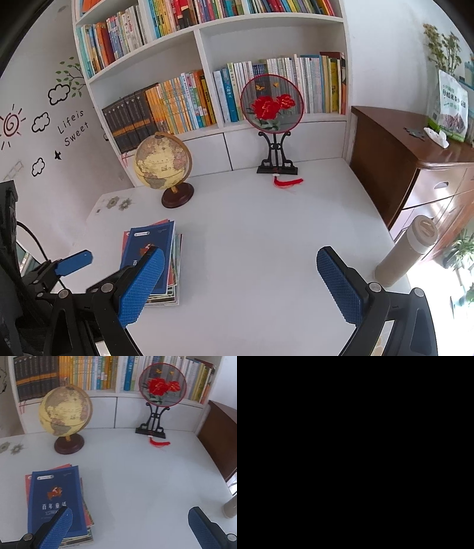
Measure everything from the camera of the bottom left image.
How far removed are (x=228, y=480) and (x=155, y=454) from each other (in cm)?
40.3

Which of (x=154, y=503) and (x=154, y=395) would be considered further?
(x=154, y=395)

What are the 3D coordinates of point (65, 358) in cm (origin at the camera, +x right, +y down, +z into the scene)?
(-23.1, -40.8, 47.2)

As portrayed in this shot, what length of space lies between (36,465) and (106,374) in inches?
19.23

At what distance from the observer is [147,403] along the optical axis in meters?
0.59

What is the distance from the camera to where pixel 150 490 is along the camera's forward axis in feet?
1.49

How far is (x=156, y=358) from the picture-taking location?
1.710ft

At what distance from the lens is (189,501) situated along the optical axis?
1.410 feet

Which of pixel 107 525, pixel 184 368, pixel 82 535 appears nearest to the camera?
pixel 82 535

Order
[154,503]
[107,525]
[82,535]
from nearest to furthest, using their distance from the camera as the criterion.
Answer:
1. [82,535]
2. [107,525]
3. [154,503]

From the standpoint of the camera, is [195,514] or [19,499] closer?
[195,514]

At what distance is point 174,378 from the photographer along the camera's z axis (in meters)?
0.48

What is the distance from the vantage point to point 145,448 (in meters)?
0.61

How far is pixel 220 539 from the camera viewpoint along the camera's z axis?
0.05 m

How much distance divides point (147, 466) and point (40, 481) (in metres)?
0.39

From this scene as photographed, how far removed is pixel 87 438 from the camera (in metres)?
0.63

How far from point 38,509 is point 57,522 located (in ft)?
1.00

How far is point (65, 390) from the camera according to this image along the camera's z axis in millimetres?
414

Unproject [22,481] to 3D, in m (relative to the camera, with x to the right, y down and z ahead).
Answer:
(-0.374, 0.099, 0.434)

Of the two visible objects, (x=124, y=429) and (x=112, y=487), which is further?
(x=124, y=429)

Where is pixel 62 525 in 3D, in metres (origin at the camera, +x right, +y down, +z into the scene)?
(-0.043, 0.053, 0.088)

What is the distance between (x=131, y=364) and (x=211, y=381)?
430 millimetres

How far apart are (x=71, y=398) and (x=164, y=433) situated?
47.6 cm
